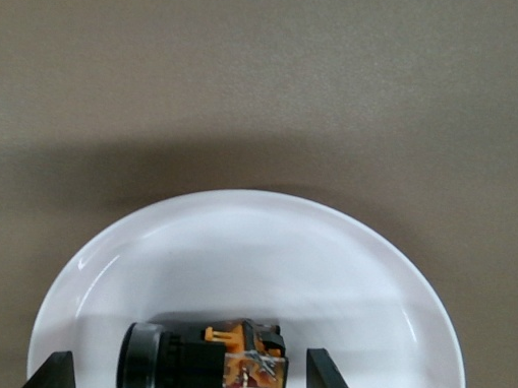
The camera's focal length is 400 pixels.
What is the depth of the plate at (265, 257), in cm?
16.6
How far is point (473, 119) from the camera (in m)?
0.156
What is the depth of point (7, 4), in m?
0.159
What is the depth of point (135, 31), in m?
0.158
